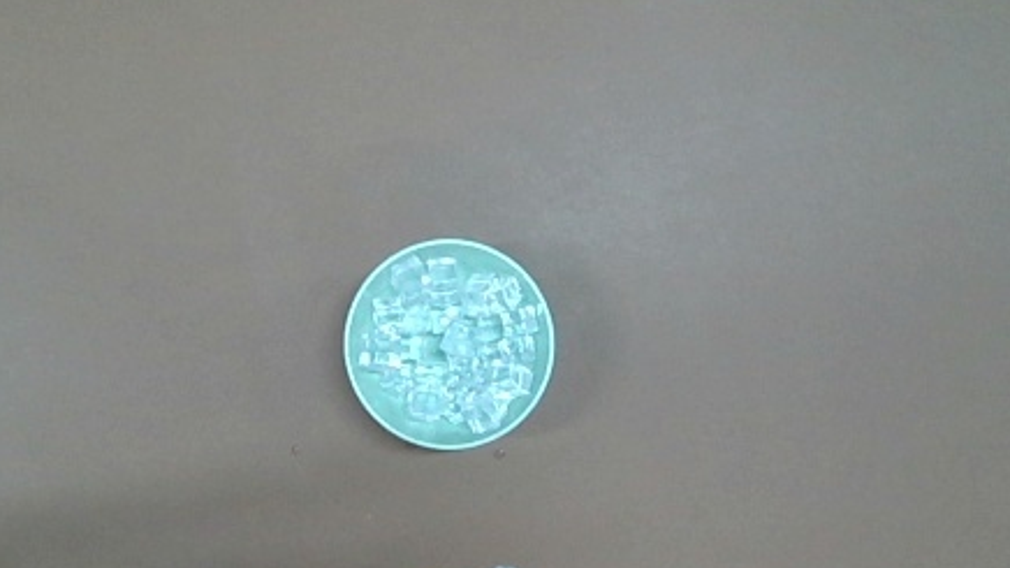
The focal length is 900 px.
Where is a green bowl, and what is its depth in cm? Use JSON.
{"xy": [443, 434], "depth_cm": 59.7}
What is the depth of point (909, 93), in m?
0.61
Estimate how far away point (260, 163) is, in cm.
61.7
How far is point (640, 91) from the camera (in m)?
0.61
